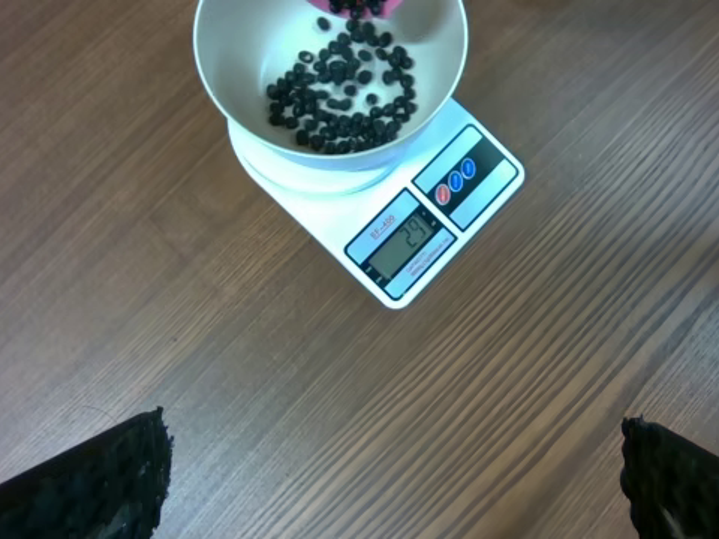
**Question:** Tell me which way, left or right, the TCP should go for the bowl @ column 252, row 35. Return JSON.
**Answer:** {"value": "left"}

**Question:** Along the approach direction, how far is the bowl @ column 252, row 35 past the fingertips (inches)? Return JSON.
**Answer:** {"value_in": 12.0}

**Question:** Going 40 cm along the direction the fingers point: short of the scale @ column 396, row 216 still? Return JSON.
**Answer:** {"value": false}

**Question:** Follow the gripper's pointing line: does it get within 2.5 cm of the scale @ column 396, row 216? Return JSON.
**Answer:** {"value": false}

